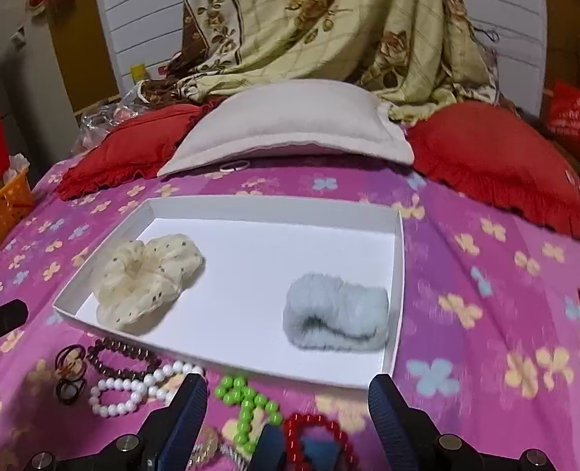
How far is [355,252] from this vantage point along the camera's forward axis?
1.052 ft

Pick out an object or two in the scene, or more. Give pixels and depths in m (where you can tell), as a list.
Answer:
- cream dotted scrunchie (146,276): 0.284 m
- pale blue fuzzy scrunchie (339,316): 0.213 m
- white pillow (291,123): 0.476 m
- white bead bracelet (133,393)
- green bead bracelet (247,408)
- white shallow box (397,296): 0.234 m

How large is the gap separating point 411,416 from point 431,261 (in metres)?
0.251

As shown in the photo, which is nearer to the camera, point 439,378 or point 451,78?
point 439,378

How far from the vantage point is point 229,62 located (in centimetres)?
94.9

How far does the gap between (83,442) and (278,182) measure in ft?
1.349

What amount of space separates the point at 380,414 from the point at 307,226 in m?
0.285

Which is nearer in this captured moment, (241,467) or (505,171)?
(241,467)

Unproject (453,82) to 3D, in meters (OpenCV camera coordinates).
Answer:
(0.529, -0.540, 0.855)

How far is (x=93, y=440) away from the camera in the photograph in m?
0.173

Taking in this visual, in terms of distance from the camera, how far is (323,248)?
1.080 feet

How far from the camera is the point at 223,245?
1.155 ft

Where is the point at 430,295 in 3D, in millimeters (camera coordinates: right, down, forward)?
(128, 50, 260)

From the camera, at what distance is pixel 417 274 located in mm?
285

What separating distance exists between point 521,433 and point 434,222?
24.5 centimetres

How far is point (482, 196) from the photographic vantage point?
391 millimetres

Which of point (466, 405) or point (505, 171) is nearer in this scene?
point (466, 405)

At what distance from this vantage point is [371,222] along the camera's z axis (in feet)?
1.118
